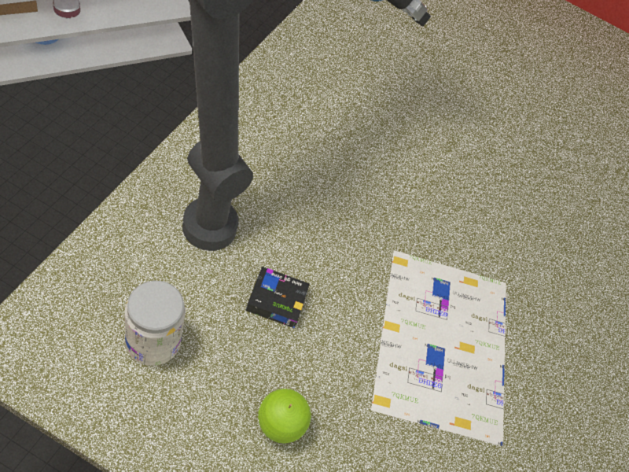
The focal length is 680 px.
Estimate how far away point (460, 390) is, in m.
1.06
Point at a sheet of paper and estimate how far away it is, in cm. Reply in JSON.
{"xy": [443, 349], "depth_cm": 109.3}
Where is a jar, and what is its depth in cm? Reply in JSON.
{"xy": [154, 322], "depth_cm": 87.8}
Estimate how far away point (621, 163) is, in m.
1.45
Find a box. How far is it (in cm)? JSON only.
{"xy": [277, 297], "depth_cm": 104.8}
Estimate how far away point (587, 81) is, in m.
1.58
